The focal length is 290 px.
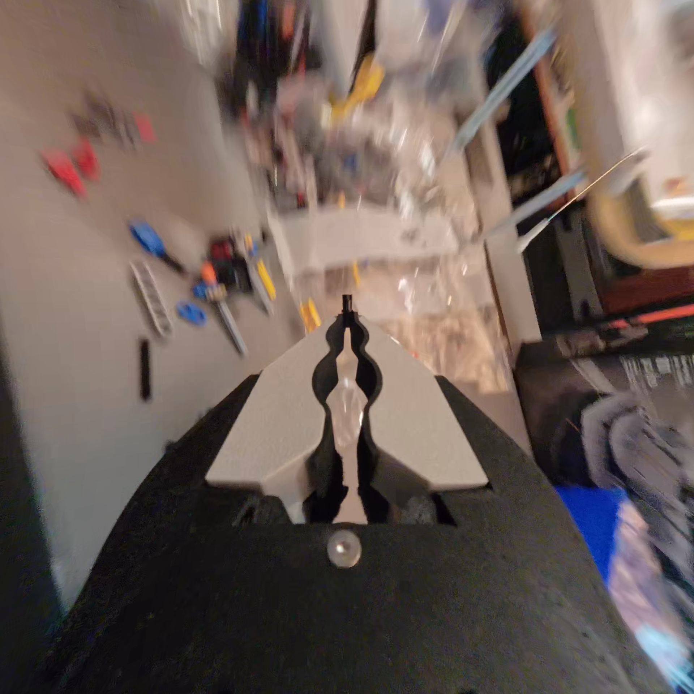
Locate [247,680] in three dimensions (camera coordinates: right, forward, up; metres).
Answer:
(-0.013, 0.037, -0.042)

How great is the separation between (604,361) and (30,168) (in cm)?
53.8

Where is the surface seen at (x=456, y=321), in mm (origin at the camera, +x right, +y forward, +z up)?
(108, 286, 25)

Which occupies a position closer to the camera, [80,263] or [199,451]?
[199,451]

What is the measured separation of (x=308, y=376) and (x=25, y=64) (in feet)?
0.66

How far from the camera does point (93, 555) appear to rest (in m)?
0.13

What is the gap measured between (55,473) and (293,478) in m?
0.13

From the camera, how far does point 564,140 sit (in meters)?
1.33

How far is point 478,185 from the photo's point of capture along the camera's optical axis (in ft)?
1.57

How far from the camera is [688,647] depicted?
0.34m

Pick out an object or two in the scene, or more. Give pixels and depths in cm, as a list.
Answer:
- small black pin (347, 304): 14.2 cm

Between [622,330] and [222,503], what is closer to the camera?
[222,503]

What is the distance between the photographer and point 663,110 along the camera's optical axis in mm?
219

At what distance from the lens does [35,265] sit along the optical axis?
130mm

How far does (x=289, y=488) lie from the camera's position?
67 mm

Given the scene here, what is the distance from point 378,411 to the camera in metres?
0.08

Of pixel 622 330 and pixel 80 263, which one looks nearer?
pixel 80 263

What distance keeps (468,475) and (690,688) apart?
0.59m
